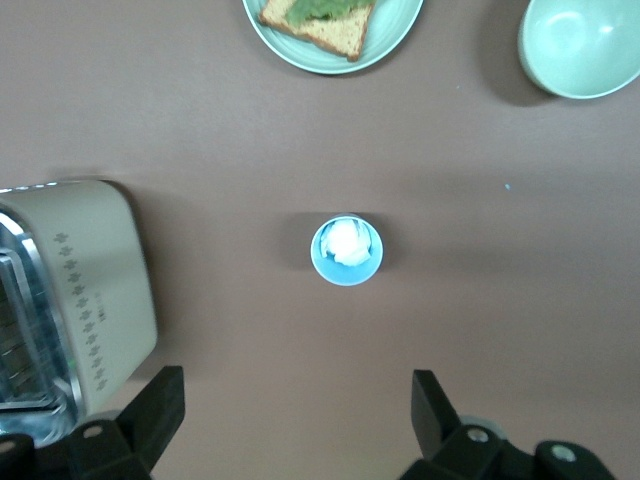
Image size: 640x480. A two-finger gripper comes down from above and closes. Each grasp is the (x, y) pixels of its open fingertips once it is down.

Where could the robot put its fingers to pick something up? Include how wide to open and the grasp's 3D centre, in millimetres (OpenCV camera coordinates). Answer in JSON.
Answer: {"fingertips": [[311, 243], [382, 239]], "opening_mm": 90, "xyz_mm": [29, -4, 491]}

